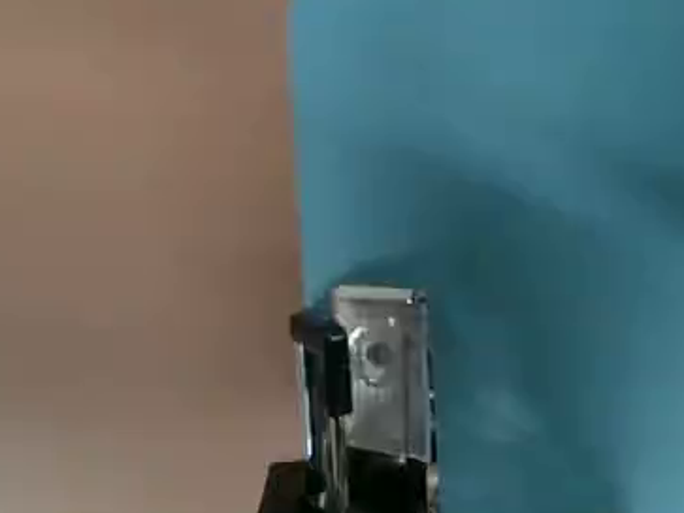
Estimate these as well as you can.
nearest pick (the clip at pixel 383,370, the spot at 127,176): clip at pixel 383,370
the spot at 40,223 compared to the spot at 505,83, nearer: spot at 505,83
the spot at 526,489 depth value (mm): 143
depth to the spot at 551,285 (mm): 142
